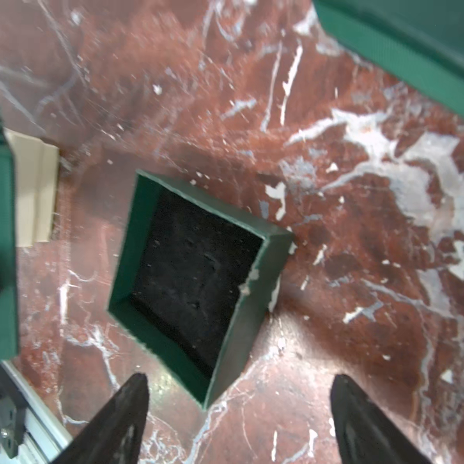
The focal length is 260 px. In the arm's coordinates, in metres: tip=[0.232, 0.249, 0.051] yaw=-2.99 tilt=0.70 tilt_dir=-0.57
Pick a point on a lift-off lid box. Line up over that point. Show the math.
Lift-off lid box: pixel (196, 278)
Spot straight below the gripper: (285, 342)
Offset right in the picture: about -0.043 m
Offset up in the picture: about 0.028 m
Picture right, in the arm's axes = (cos(yaw), sin(yaw)) = (cos(-2.99), sin(-2.99)) = (-0.989, -0.151)
Picture up, in the arm's axes = (-sin(yaw), cos(yaw)) = (0.151, -0.989)
Move = offset right * picture right + offset up * picture up = -0.043 * (-0.989, -0.151) + 0.028 * (0.151, -0.989) = (0.047, -0.021) m
New position = tip + move = (0.232, 0.249) + (0.047, -0.021) = (0.279, 0.228) m
Distance to move = sqrt(0.047^2 + (-0.021)^2) = 0.051 m
Lined up before the move (within 0.02 m)? 0.051 >= 0.02, so no
